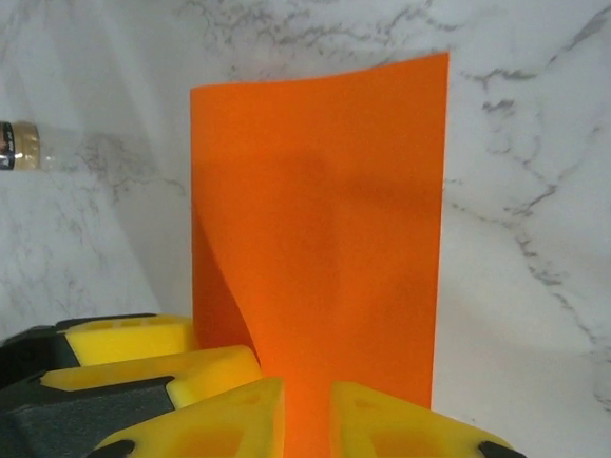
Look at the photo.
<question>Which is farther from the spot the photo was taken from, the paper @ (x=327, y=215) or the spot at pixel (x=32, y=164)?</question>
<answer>the spot at pixel (x=32, y=164)</answer>
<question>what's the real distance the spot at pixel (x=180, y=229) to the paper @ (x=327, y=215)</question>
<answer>about 3.5 inches</answer>
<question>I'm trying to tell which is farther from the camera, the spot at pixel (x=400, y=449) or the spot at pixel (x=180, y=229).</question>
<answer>the spot at pixel (x=180, y=229)</answer>
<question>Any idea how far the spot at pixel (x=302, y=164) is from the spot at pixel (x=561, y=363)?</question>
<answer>about 3.5 inches</answer>
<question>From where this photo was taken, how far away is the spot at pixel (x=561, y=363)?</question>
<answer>about 3.6 inches</answer>
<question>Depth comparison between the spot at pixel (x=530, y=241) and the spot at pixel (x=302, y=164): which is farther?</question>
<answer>the spot at pixel (x=302, y=164)</answer>
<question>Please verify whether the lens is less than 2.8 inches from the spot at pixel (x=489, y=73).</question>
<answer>no</answer>
